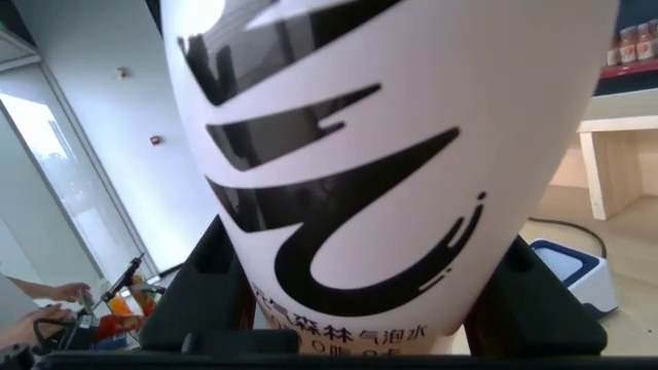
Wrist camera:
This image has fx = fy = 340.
> How far is the point at 262,246 away from the bottle near 391,154?
around 3.0 cm
> Guess how far the bottle near 391,154 is from the lens.
around 4.8 cm
> For this image, determine the depth of the point at 233,215.
around 6.3 cm
> What distance separates the point at 154,330 from the camera?
around 6.6 cm
